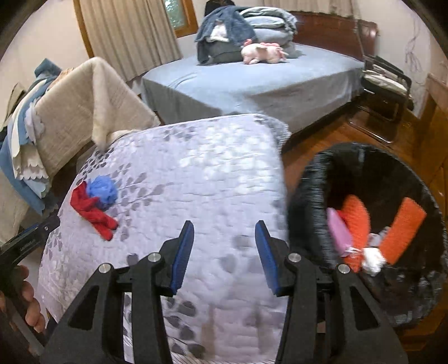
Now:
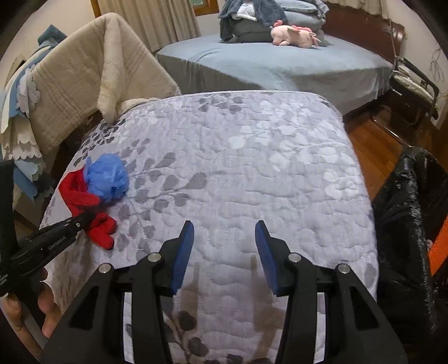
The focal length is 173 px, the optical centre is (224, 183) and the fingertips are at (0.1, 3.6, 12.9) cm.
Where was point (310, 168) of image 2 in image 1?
[228, 175]
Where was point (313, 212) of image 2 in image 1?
[225, 204]
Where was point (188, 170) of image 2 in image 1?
[153, 183]
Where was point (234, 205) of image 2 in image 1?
[176, 203]
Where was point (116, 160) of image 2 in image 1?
[108, 180]
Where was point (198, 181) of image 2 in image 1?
[158, 190]
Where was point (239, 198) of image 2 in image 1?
[179, 199]
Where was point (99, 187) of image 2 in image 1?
[99, 197]
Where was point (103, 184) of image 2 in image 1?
[102, 195]
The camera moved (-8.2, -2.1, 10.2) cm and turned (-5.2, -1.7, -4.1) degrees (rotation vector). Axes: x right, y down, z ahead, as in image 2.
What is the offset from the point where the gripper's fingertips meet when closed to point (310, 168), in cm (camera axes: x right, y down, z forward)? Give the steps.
Match in image 1: (228, 175)
Lens distortion: too large to triangulate
Estimated depth ~ 18.3 cm
Right of the camera ~ 10.0 cm
Down from the camera ~ -1.8 cm
Offset = (right, down, depth) - fingertips = (10.0, -1.8, 18.3) - (0.1, 3.6, 12.9) = (9.9, -5.4, 5.4) cm
If I closed now, would that point be between the fingertips? no
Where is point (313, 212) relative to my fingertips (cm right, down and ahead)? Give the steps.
Match in image 1: (225, 204)
Lens distortion: too large to triangulate
Estimated depth ~ 15.4 cm
Right of the camera ~ 8.9 cm
Down from the camera ~ 2.9 cm
Offset = (right, down, depth) - fingertips = (8.9, 2.9, 15.4) - (0.1, 3.6, 12.9) = (8.8, -0.7, 2.5) cm
If I closed now, would that point be between the fingertips? no
